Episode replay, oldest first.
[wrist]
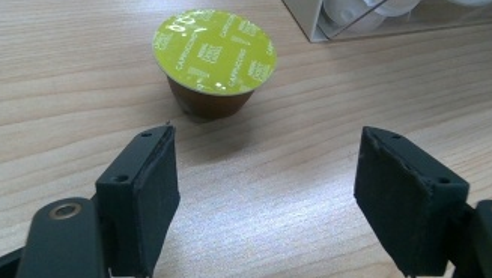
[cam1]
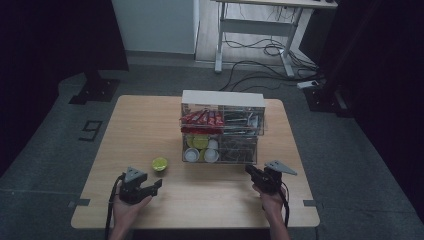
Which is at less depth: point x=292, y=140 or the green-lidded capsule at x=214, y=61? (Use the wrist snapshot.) the green-lidded capsule at x=214, y=61
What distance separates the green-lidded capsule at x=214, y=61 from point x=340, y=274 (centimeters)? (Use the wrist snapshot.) 10.3 centimetres
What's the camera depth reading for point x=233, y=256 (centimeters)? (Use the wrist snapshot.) 12.9 centimetres
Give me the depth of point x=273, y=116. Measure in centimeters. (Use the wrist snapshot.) 17.4 centimetres
